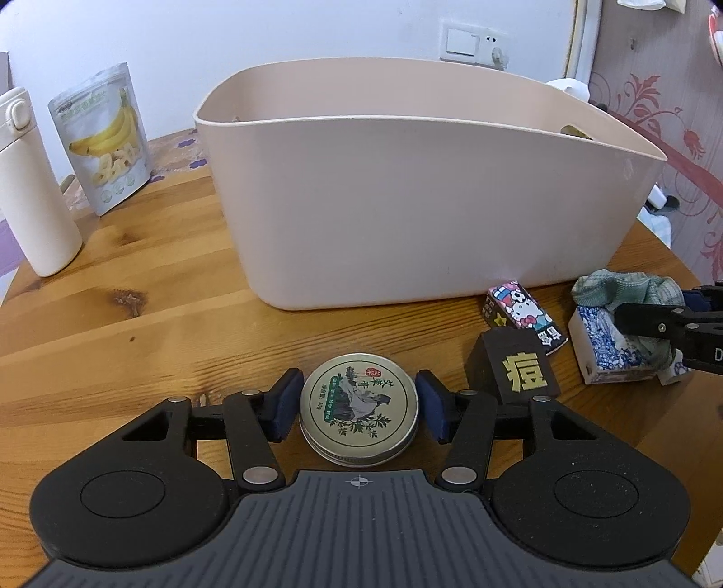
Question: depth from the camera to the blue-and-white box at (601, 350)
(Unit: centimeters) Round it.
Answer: 16 cm

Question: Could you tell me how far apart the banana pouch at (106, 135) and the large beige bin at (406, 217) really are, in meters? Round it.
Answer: 0.34 m

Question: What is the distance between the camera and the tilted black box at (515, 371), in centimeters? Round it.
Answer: 14 cm

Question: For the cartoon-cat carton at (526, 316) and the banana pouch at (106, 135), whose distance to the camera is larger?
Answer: The banana pouch

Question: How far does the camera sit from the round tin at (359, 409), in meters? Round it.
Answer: 0.13 m

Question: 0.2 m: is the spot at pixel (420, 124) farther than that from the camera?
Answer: No

